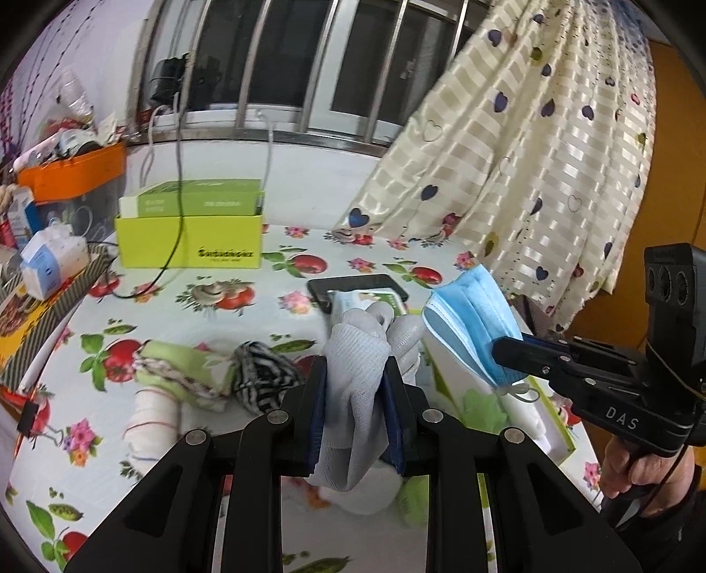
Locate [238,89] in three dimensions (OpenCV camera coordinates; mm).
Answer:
(-247, -457, 431)

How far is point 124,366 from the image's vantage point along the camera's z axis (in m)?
0.226

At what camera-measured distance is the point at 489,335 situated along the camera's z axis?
154 millimetres

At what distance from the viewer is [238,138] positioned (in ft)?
1.522

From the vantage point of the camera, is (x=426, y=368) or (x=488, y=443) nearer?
(x=488, y=443)

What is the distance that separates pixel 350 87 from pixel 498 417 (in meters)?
0.699

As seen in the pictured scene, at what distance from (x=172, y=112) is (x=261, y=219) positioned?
1.271 ft

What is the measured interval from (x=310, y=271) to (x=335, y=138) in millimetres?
296

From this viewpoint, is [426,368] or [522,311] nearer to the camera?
[426,368]

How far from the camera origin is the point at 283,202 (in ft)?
1.854

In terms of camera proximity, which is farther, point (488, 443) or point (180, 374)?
point (180, 374)

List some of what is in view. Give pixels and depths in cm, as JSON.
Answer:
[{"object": "yellow-green box", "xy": [190, 234], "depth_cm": 36.9}, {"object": "grey work glove", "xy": [359, 375], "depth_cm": 10.9}, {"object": "tabletop", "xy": [199, 316], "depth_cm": 32.2}, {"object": "blue face mask", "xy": [467, 316], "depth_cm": 15.9}]

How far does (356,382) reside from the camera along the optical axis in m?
0.109

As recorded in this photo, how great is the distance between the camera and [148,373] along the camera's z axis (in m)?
0.201

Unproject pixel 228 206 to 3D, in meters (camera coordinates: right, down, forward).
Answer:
(-0.186, -0.137, 0.366)

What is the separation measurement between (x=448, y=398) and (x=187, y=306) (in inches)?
13.96

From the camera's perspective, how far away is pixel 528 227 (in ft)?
2.265

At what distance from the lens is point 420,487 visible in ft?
0.525
